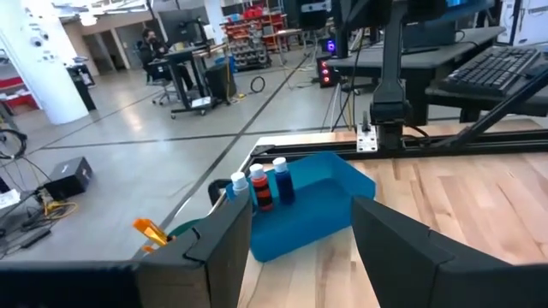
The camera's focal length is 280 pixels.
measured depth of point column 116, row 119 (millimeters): 4863
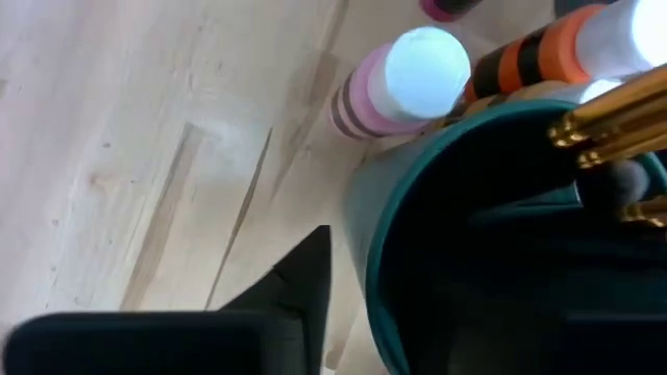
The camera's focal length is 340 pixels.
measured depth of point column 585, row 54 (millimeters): 123
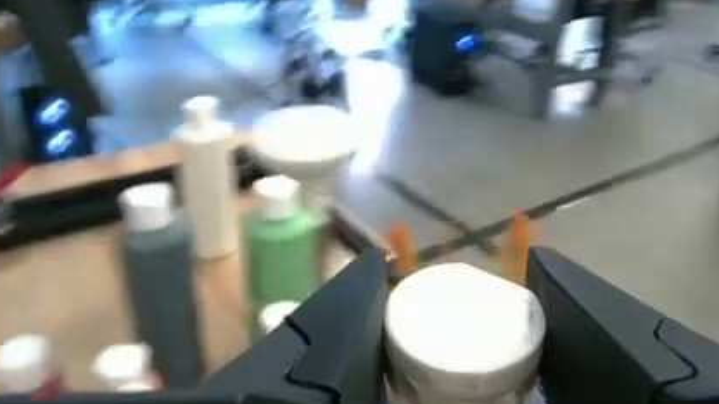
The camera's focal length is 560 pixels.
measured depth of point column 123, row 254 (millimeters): 387
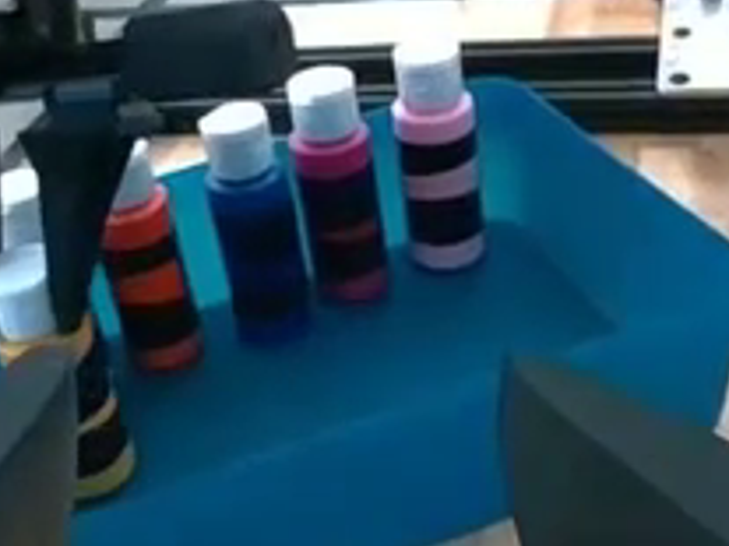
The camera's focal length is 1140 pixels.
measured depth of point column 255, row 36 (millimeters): 332
